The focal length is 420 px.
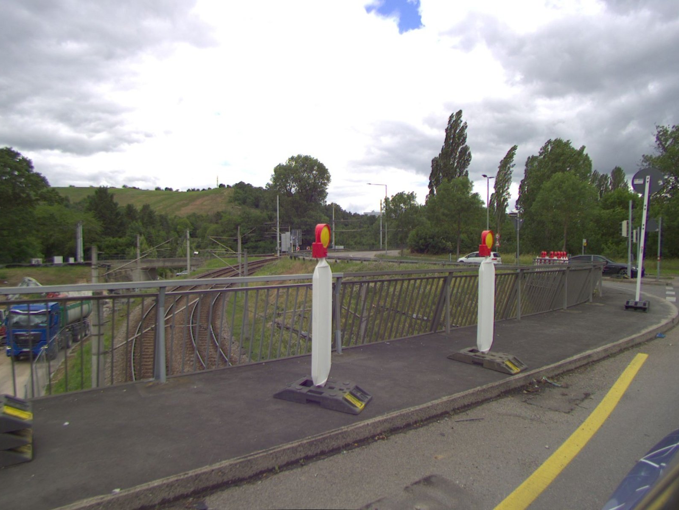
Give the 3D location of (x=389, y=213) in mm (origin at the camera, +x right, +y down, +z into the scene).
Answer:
(6877, -5567, 58861)

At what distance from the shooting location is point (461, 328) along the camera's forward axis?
1944 cm

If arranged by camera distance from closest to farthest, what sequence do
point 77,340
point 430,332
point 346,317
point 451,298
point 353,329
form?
point 451,298, point 430,332, point 353,329, point 346,317, point 77,340

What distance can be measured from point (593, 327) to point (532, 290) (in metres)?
1.46

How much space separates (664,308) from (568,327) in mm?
4508

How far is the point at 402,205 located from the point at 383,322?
3744 cm

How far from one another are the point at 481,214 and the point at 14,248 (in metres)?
77.2

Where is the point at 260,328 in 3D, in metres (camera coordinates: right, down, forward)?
(-5.51, 4.89, 29.15)

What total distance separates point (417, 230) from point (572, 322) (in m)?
63.0

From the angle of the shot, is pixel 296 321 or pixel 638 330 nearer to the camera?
pixel 638 330

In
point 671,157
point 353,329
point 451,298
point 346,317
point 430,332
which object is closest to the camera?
point 451,298

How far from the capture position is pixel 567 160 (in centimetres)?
6776

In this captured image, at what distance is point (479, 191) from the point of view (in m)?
48.5

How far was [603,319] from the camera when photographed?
8.14m

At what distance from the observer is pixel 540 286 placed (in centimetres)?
890

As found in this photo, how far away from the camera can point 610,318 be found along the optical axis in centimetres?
820

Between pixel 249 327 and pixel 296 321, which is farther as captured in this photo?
pixel 249 327

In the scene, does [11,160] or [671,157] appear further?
[11,160]

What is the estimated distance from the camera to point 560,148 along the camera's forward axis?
64491mm

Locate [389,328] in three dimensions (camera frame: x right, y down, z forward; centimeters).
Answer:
(261, 372, 2255)

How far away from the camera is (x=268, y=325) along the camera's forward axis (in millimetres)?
29023

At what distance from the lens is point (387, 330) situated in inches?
880

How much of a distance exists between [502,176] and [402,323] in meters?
53.8
